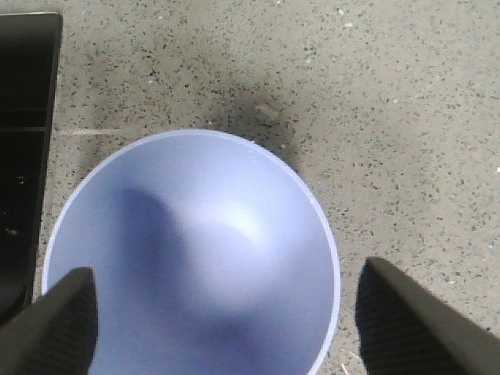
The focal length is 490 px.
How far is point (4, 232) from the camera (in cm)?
33.2
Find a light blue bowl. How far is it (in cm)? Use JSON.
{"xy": [196, 276], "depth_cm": 30.3}
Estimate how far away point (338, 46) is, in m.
0.330
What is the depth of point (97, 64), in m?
0.355
